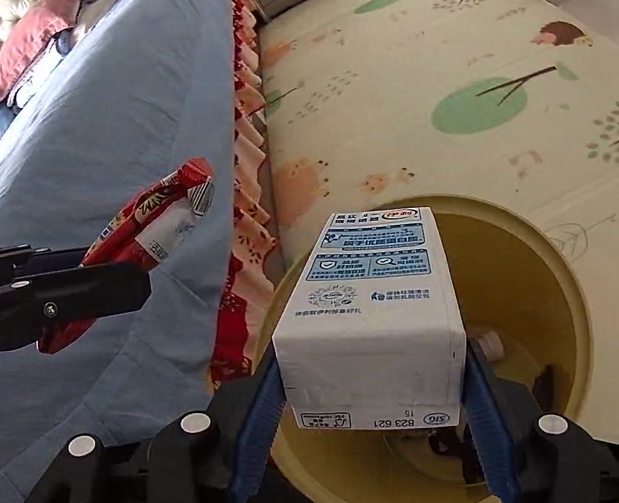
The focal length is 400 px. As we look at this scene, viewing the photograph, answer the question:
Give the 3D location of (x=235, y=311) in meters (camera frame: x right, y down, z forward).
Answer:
(-0.096, 0.076, 0.507)

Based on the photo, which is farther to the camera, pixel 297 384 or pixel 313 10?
pixel 313 10

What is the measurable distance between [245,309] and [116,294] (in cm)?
39.9

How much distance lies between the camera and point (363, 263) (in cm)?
13.6

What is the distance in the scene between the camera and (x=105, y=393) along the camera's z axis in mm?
271

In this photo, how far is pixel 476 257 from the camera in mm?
380

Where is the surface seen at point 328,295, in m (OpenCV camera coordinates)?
(0.005, 0.013, 0.119)

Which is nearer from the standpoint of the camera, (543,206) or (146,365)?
(146,365)

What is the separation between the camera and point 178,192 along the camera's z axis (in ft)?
0.524

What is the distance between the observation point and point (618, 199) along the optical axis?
1.613ft

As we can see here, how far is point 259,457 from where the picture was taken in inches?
3.38

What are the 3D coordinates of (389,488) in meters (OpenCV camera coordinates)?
(0.072, 0.239, 0.347)

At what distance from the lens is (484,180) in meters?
0.640

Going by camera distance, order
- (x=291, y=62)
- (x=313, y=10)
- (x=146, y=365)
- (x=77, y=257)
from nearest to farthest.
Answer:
(x=77, y=257) → (x=146, y=365) → (x=291, y=62) → (x=313, y=10)

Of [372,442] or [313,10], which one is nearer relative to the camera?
[372,442]

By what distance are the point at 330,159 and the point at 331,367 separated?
0.794 m

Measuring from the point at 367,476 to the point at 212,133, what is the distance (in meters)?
0.556

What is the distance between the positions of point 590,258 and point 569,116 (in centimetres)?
30.9

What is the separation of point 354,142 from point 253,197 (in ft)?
0.890

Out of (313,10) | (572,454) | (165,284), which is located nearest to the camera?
(572,454)

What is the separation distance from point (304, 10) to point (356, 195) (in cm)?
115.5

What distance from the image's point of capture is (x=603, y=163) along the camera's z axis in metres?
0.531

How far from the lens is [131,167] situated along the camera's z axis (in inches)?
17.10
